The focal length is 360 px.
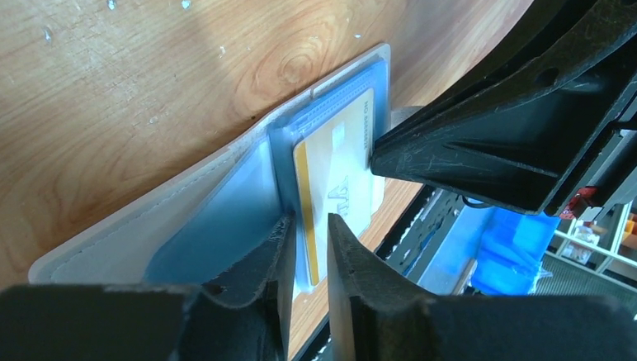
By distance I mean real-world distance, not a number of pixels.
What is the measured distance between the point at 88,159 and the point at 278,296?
0.187 feet

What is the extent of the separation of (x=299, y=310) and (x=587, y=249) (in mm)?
5007

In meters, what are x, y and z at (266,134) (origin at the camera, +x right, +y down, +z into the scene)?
(-0.018, -0.016, 0.127)

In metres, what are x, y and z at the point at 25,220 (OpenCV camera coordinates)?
(-0.066, 0.009, 0.078)

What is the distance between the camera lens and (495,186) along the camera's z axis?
17.2cm

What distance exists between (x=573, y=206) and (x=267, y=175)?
137 mm

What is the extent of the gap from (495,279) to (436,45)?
2.281 feet

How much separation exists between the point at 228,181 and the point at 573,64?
0.126 m

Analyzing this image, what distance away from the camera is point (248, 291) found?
7.2cm

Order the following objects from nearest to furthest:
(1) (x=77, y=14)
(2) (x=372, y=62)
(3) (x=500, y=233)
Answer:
(1) (x=77, y=14), (2) (x=372, y=62), (3) (x=500, y=233)

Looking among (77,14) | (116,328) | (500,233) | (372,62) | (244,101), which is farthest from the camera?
(500,233)

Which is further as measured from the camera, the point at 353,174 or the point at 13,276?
the point at 353,174

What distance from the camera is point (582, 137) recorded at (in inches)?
5.47

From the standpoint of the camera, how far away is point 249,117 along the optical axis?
12.0 cm

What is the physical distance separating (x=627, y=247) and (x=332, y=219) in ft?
17.451

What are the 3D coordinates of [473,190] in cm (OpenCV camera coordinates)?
(7.4, 0.5, 17.2)

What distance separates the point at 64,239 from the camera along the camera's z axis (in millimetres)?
86

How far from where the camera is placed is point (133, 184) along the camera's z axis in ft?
0.313

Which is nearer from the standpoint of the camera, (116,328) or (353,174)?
(116,328)

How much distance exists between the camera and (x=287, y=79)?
12.7 centimetres

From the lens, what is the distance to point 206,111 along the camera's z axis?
106 millimetres

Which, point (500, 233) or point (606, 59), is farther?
point (500, 233)

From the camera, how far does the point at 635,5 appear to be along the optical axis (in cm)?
11.1
